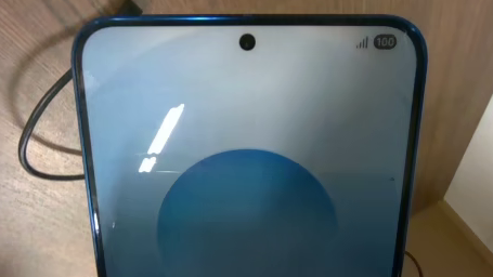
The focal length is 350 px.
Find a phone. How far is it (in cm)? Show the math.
Pixel: (249, 113)
Endpoints: (89, 197), (410, 197)
Span in pixels = 410 − 89 = 321 px
Actual span ≈ 7.6 cm
Depth = focal length × actual span / span in pixels = 350 × 7.6 / 321 = 8.3 cm
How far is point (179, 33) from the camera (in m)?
0.074
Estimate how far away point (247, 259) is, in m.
0.087
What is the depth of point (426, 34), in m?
0.352
